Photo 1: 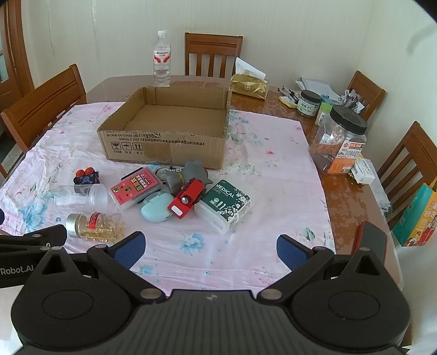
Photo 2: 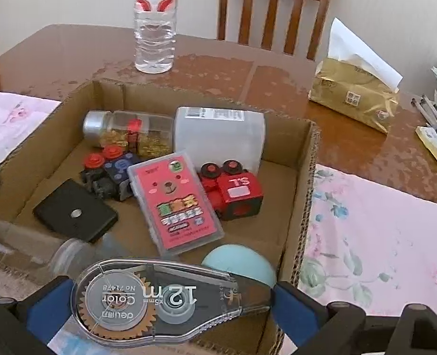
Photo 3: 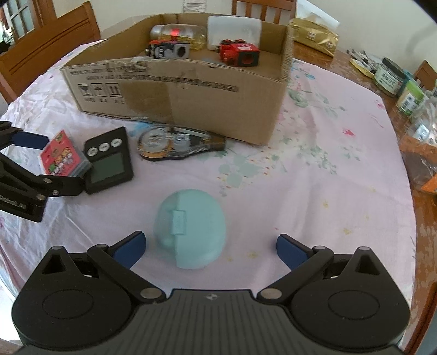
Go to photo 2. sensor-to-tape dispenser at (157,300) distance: 126 mm
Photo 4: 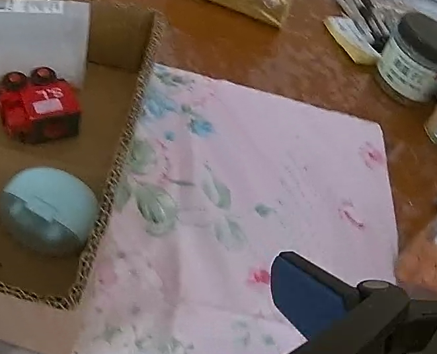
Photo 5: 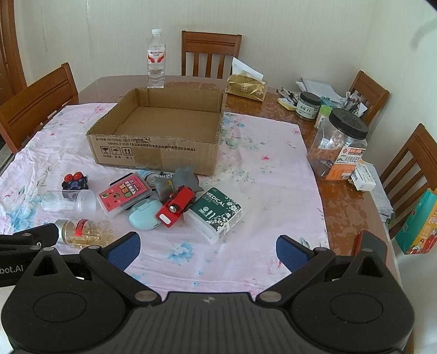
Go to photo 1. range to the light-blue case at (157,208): 302 mm
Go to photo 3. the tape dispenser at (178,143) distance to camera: 183 mm
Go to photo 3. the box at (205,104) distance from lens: 164 mm
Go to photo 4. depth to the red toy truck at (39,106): 304 mm
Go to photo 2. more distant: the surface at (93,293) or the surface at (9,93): The surface at (9,93)
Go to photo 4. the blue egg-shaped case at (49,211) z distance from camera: 262 mm
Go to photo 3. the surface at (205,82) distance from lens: 145 mm
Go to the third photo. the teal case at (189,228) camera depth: 133 mm
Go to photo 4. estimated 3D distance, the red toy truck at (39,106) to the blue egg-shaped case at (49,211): 82 mm
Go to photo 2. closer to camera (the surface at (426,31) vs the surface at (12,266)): The surface at (12,266)
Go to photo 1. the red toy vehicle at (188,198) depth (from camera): 281 mm
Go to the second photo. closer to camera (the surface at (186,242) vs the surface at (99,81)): The surface at (186,242)
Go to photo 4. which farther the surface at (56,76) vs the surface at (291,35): The surface at (291,35)
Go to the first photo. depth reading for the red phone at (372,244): 291 mm
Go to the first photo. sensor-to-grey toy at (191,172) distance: 335 mm
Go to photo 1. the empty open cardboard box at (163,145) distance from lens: 358 mm
